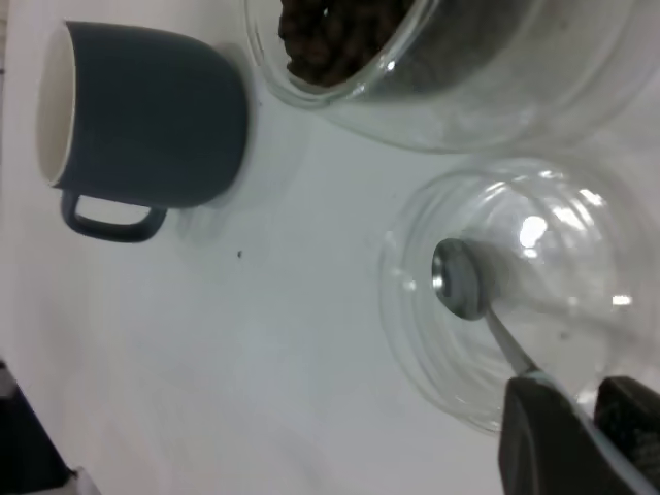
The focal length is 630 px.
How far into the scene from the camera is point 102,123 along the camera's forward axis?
28.2 centimetres

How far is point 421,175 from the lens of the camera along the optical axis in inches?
9.19

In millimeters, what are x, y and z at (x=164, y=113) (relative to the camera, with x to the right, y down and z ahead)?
(-75, -65, 295)

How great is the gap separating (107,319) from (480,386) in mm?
377

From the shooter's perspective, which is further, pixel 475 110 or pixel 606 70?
pixel 475 110

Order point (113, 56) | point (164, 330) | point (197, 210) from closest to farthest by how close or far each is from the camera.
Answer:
point (113, 56) → point (197, 210) → point (164, 330)

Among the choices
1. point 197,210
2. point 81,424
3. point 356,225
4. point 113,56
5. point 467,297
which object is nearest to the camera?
point 467,297

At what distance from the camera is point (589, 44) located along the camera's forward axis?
18.1cm

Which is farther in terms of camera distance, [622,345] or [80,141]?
[80,141]

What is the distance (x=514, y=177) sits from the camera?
20.1 cm

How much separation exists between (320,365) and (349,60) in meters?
0.157

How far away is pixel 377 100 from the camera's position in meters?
0.253

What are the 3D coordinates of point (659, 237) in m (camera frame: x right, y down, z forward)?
(0.088, -0.004, 0.166)

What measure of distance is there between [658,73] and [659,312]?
63 millimetres

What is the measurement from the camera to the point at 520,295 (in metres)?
0.196

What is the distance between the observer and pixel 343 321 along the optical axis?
268 millimetres

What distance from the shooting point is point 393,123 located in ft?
0.808

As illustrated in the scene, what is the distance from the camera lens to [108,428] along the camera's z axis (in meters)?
0.506

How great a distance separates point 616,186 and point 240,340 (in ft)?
0.708

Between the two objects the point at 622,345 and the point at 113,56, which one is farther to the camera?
the point at 113,56

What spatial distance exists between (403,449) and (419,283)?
6.4 centimetres

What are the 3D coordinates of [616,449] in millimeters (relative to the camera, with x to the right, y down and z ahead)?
(54, 37, 118)

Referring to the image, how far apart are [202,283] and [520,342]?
0.223m
